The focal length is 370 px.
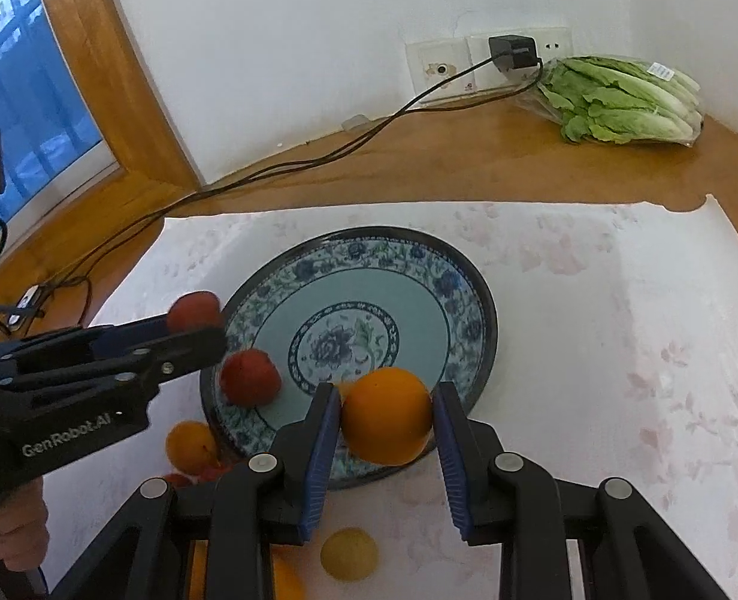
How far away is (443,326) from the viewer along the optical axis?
0.199 meters

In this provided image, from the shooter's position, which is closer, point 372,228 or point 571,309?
point 571,309

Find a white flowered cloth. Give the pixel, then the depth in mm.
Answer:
(658, 376), 142 mm

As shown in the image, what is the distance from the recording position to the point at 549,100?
1.079ft

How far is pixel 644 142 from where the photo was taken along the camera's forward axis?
28.9 centimetres

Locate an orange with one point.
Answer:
(388,415)

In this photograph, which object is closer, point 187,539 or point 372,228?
point 187,539

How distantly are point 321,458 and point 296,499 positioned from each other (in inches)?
0.65

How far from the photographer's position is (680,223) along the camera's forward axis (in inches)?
7.97

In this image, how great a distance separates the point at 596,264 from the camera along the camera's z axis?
0.663ft

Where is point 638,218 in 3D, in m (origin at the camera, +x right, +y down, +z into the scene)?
(0.201, -0.061, 0.217)

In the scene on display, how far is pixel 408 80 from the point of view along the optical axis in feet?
1.427

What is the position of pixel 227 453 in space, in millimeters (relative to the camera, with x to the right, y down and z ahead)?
(-74, 79, 169)

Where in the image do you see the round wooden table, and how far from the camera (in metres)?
[508,166], 0.313 metres

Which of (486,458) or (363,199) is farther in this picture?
(363,199)

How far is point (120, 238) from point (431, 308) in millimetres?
483

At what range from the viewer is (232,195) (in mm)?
426

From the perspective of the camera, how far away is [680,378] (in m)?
0.135

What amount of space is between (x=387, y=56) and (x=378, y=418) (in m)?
0.465

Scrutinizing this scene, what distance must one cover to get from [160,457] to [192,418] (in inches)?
1.40
